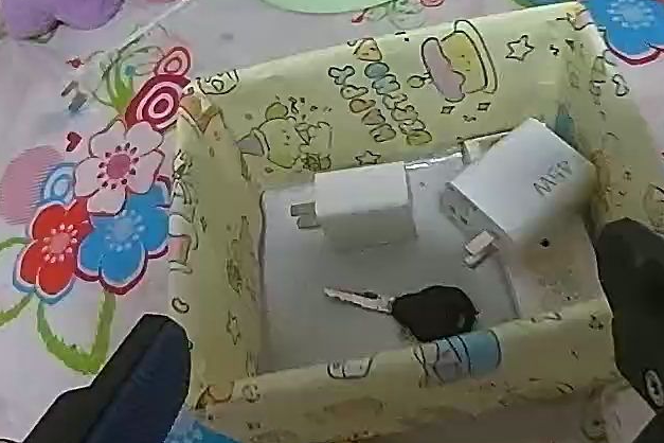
Q: Should a rope on the white MINGYI plug charger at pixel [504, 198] be pulled rightwards to centre it in the frame?
A: No
Q: Bucketing x into two bins where bin 0 is the right half, which does the white MINGYI plug charger fall in, column 0 or column 1?
A: Column 0
